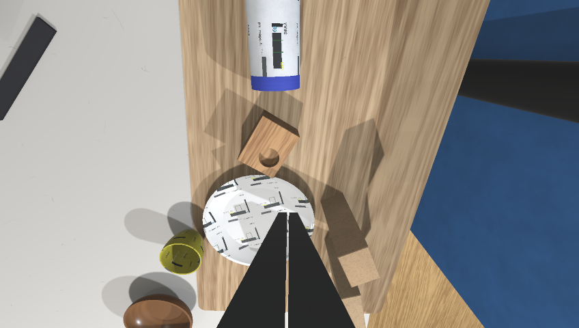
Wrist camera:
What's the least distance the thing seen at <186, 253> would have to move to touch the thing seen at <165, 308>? 8.1cm
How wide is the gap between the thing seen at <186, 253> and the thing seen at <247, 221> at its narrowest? 0.8cm
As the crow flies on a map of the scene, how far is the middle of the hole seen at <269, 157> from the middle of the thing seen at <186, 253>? 20.6cm
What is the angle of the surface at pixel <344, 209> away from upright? 0°
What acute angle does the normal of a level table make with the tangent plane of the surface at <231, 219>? 90°
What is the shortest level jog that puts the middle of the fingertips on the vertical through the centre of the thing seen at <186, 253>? 24.2cm
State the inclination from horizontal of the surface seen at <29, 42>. 0°
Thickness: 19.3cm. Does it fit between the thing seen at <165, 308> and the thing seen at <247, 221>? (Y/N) N
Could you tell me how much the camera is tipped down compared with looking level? 66°
